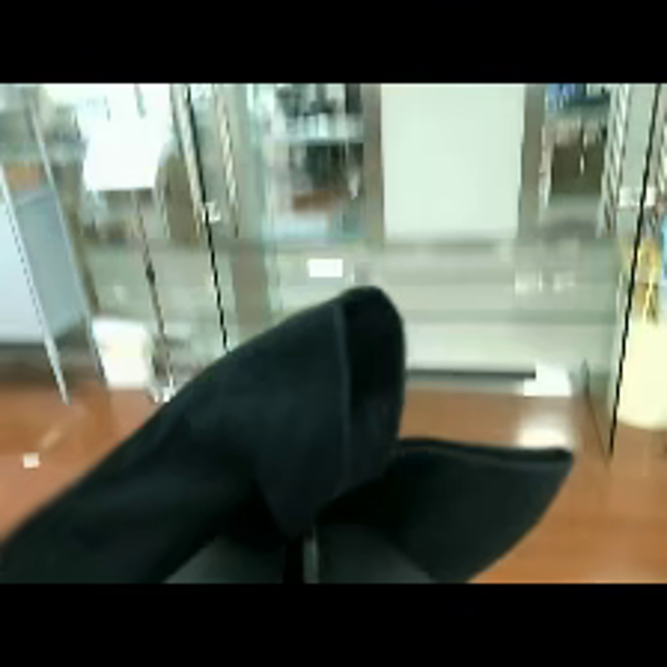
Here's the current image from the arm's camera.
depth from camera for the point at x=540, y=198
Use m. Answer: 2.07 m
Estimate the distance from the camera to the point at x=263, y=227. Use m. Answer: 2.28 m
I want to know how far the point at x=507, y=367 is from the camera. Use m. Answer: 2.36 m
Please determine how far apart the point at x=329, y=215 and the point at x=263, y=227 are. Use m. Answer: 0.22 m
